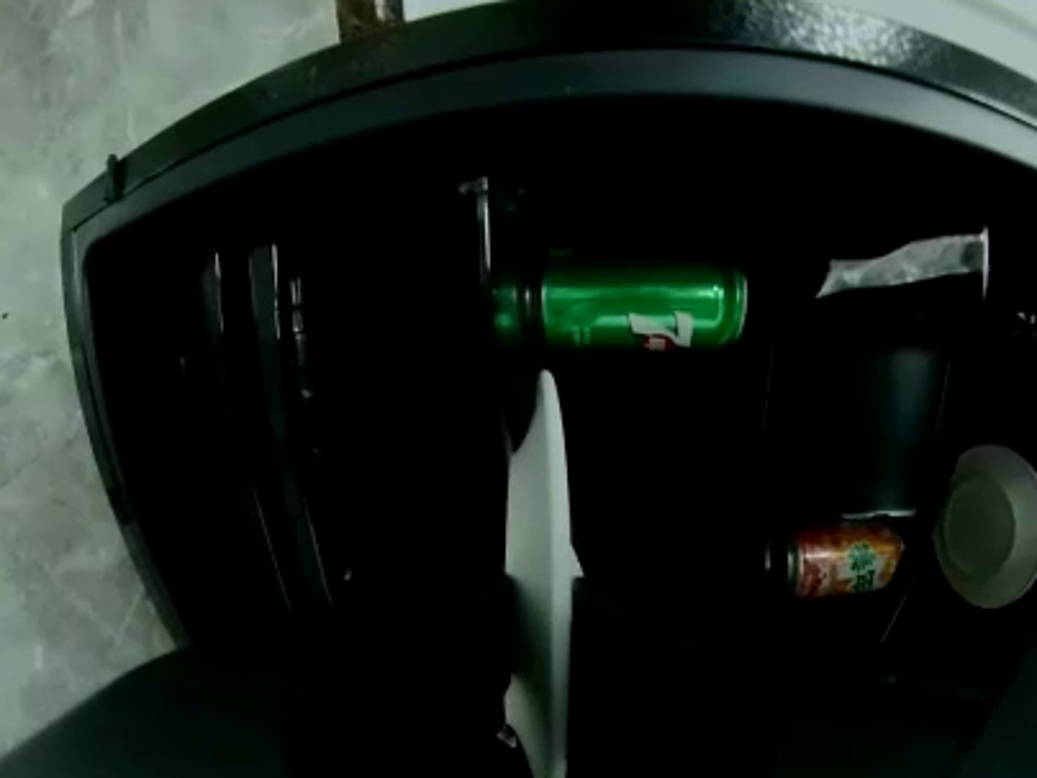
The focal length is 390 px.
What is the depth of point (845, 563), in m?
0.24
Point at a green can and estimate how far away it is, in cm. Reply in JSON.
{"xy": [676, 306], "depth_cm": 19.1}
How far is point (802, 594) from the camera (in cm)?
24.7
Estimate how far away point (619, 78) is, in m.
0.07
